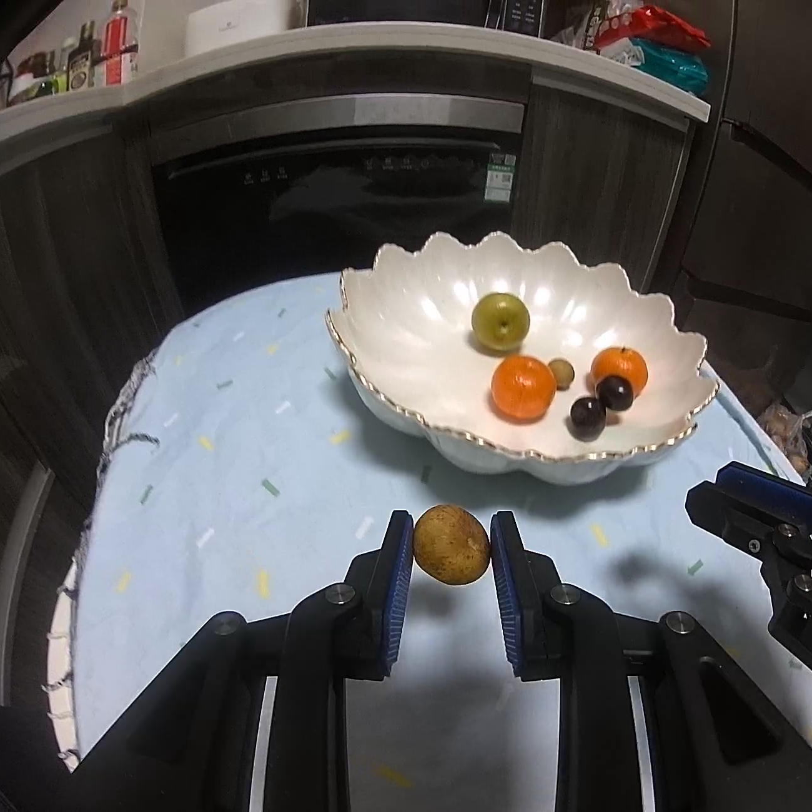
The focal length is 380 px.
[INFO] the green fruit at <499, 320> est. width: 0.047 m
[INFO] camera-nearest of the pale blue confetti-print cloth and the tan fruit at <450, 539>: the tan fruit
